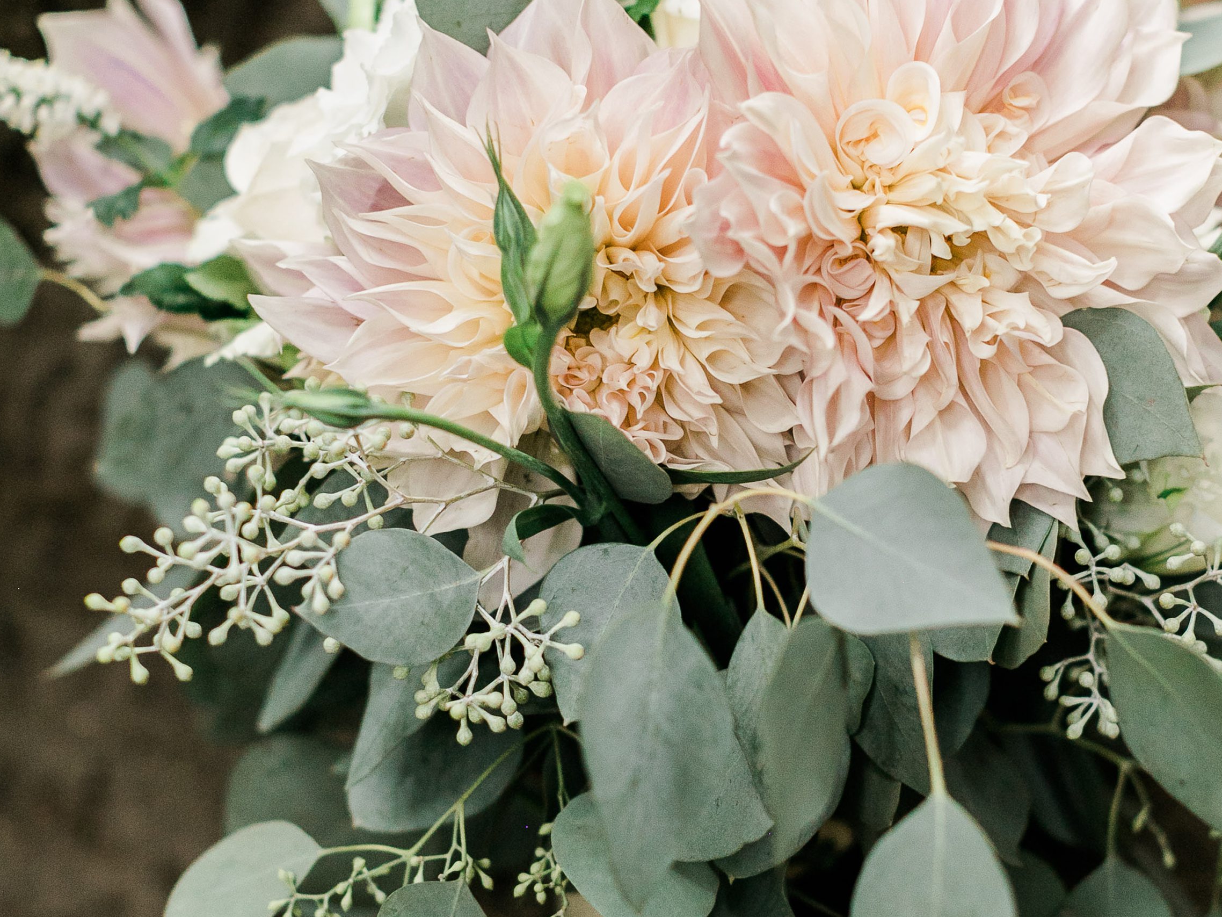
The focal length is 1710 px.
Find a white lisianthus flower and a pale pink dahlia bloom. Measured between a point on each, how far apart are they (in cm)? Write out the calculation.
White lisianthus flower: pixel (312, 143), depth: about 39.7 cm
Pale pink dahlia bloom: pixel (954, 177), depth: about 34.8 cm
Difference in the image plane: about 14.4 cm
Depth difference = 39.7 - 34.8 = 4.9 cm
Distance = sqrt(difference in the image plane^2 + depth difference^2) = sqrt(14.4^2 + 4.9^2) = 15.2 cm
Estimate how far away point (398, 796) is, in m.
0.403
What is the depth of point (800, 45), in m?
0.350
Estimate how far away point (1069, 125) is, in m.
0.362
